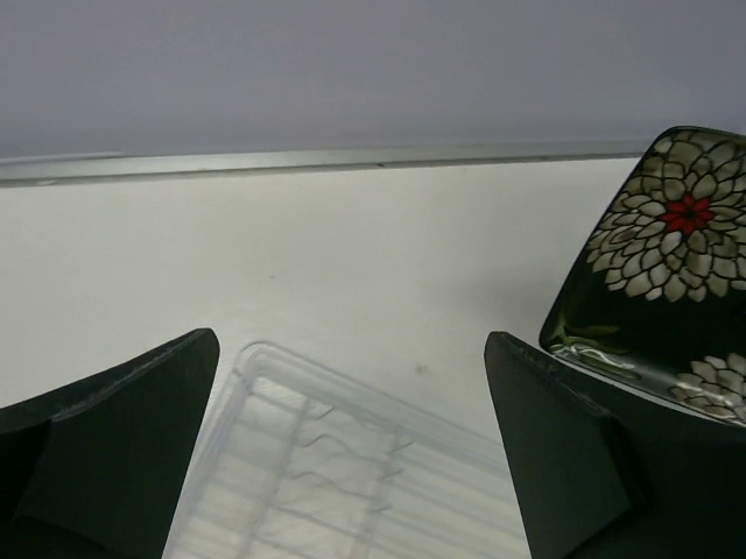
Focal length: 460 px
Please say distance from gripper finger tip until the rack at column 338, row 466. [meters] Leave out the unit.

0.366

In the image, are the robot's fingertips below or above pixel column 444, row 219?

below

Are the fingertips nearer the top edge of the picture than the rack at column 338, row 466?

yes

